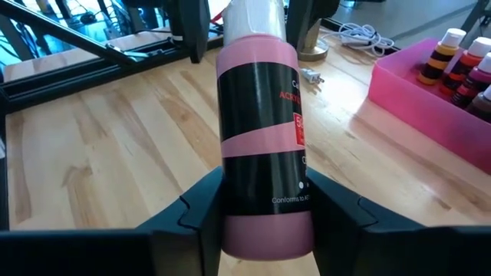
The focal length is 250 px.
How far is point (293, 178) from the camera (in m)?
0.081
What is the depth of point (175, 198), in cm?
31.3
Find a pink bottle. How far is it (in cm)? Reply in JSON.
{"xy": [268, 233], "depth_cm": 7.6}
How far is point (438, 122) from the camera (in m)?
0.364
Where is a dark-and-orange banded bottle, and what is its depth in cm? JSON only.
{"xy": [446, 50], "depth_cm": 43.9}
